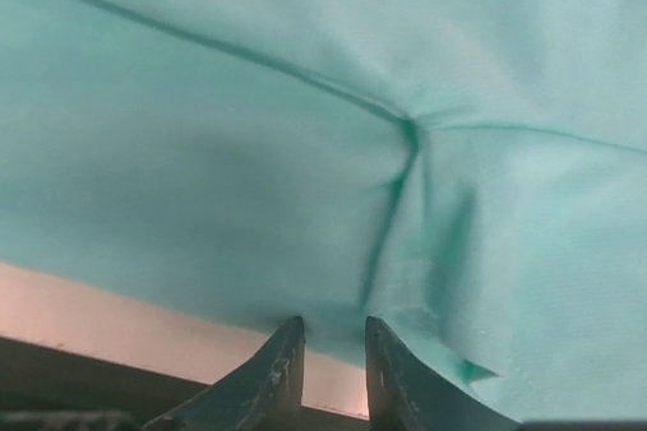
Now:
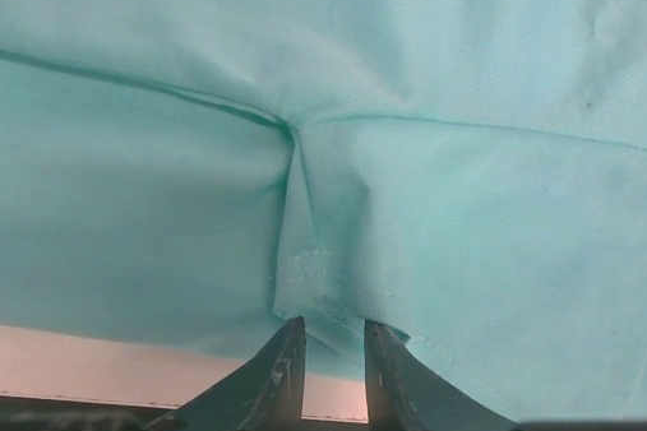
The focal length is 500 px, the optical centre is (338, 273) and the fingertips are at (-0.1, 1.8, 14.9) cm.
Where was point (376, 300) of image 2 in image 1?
[470, 318]
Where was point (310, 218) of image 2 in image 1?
[420, 226]
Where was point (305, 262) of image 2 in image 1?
[407, 269]
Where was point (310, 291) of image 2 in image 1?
[407, 299]
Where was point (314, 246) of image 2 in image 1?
[419, 255]
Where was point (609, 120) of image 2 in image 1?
out of view
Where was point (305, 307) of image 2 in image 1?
[399, 314]
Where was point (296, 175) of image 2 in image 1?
[415, 179]
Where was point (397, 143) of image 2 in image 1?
[527, 157]
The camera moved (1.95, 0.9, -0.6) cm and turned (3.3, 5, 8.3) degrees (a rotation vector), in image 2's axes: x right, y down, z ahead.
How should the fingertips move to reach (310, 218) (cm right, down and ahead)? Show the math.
Same point in image 1: (420, 226)
Lens distortion: small
Without the rotation = (420, 226) rotated by (-3.3, -5, -8.3) degrees = (370, 247)
Parallax in x = 370 - 310 = 60 px
Pixels from centre = 370 - 338 = 32 px
Depth = (focal length * move right - pixels from centre * move ahead) / parallax = (500 * 1.95 - 32 * (-0.6)) / 60 = (975 - (-19.2)) / 60 = 994.2 / 60 = 16.6 cm
Right of the camera = (x - centre x) * depth / focal length = (310 - 338) * 16.6 / 500 = -0.9 cm
Down from the camera = (y - centre y) * depth / focal length = (218 - 273) * 16.6 / 500 = -1.8 cm
Offset = (right, down, depth) - fingertips = (-0.9, -1.8, 16.6) - (-0.1, 1.8, 14.9) = (-0.8, -3.6, 1.7) cm
Between the fingers? no
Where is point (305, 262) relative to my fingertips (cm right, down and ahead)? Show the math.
Same point in image 1: (407, 269)
Lens distortion: small
Without the rotation = (407, 269) rotated by (-3.3, -5, -8.3) degrees = (364, 291)
Parallax in x = 364 - 305 = 59 px
Pixels from centre = 364 - 338 = 26 px
Depth = (focal length * move right - pixels from centre * move ahead) / parallax = (500 * 1.95 - 26 * (-0.6)) / 59 = (975 - (-15.6)) / 59 = 990.6 / 59 = 16.8 cm
Right of the camera = (x - centre x) * depth / focal length = (305 - 338) * 16.8 / 500 = -1.1 cm
Down from the camera = (y - centre y) * depth / focal length = (262 - 273) * 16.8 / 500 = -0.4 cm
Offset = (right, down, depth) - fingertips = (-1.1, -0.4, 16.8) - (-0.1, 1.8, 14.9) = (-1.0, -2.2, 1.9) cm
Between the fingers? no
